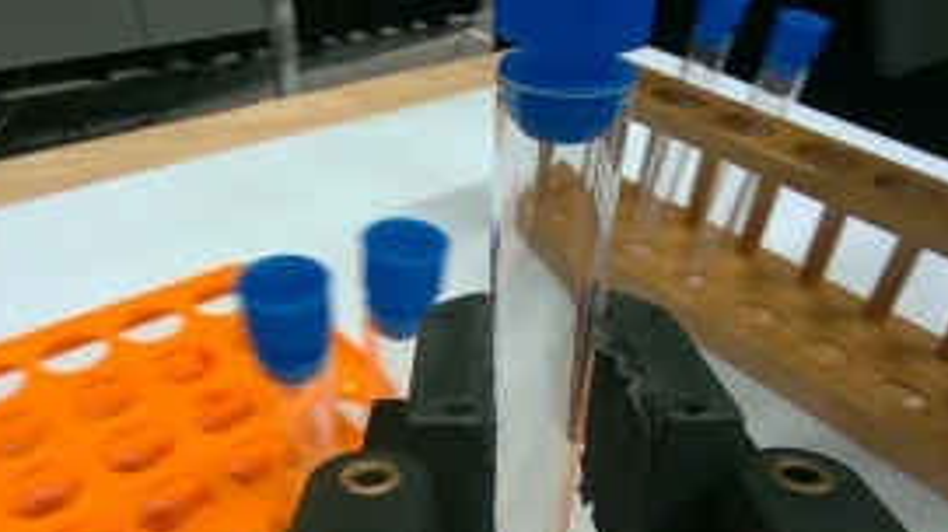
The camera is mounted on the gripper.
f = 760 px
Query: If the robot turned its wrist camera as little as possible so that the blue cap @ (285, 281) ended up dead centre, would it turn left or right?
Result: left
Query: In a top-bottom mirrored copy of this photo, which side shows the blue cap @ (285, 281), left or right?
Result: left
